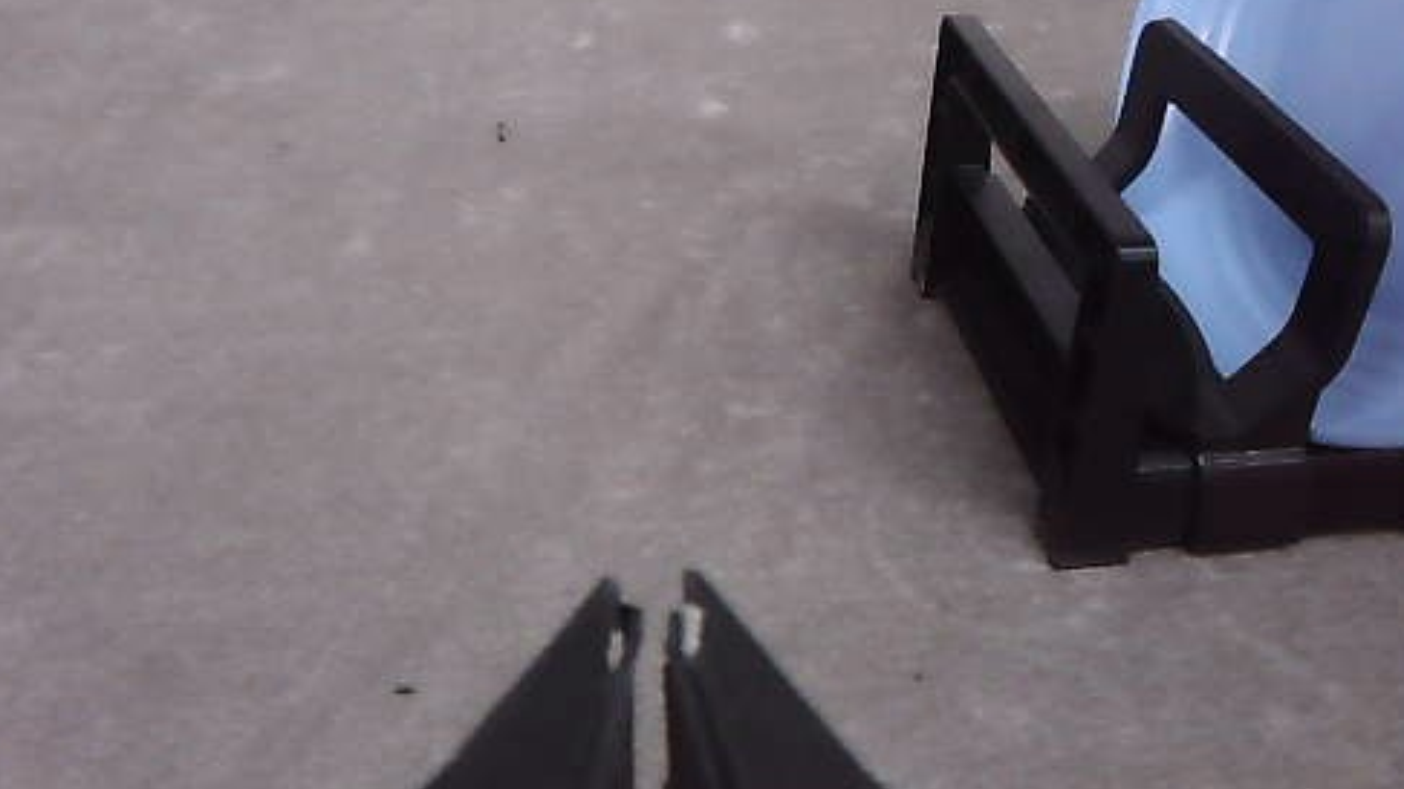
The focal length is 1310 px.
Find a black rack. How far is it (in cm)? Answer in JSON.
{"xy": [1154, 449], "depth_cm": 28.1}
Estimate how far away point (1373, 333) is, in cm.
29.0
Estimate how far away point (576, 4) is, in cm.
56.7
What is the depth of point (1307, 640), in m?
0.265
